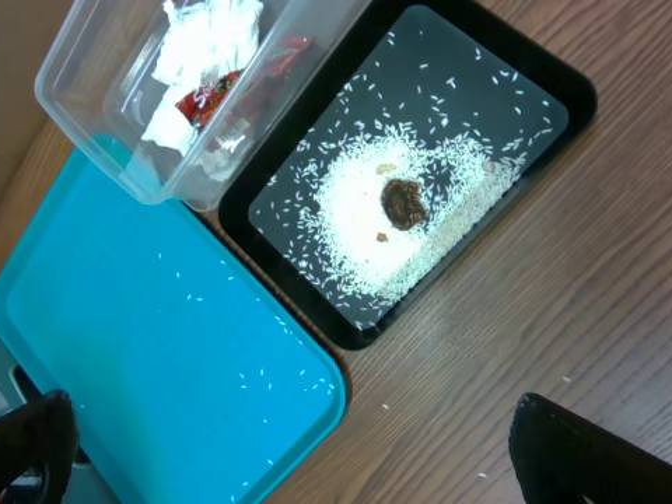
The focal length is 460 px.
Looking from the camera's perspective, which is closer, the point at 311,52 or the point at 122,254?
the point at 311,52

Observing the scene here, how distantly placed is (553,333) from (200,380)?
13.11 inches

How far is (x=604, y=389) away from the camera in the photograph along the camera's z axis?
368mm

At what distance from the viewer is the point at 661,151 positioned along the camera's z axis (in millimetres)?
351

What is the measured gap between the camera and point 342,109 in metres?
0.415

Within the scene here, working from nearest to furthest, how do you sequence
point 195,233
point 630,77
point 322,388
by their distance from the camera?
point 630,77 → point 322,388 → point 195,233

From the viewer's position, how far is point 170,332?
0.475 m

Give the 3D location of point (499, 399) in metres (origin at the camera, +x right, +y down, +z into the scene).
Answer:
(0.133, 0.122, 0.389)

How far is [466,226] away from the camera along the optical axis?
0.389 m

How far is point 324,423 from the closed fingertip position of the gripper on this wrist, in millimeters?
355

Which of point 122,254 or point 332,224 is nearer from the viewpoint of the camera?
point 332,224

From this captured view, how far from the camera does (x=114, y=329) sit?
49.6 centimetres

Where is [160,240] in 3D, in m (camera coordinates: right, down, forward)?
(-0.190, -0.013, 0.474)

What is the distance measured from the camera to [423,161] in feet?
1.300

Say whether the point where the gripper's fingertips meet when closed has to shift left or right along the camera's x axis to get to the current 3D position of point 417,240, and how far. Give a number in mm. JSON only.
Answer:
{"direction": "right", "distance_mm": 79}

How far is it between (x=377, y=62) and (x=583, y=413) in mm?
334

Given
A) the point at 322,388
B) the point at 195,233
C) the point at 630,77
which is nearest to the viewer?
the point at 630,77

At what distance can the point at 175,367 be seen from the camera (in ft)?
1.557

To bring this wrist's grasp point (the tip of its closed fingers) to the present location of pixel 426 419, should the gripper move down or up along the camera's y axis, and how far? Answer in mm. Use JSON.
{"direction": "down", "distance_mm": 112}

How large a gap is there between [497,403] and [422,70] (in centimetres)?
28.7

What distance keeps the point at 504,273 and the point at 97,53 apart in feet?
1.391

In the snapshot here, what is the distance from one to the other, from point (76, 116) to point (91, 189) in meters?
0.119

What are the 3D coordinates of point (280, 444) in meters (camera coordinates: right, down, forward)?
(-0.055, 0.189, 0.442)

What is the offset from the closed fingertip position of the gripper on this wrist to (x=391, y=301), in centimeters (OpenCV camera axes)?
(5.7, 0.9, 31.5)

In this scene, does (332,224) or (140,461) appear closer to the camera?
(332,224)

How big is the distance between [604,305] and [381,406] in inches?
7.76

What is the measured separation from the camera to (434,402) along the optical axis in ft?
1.324
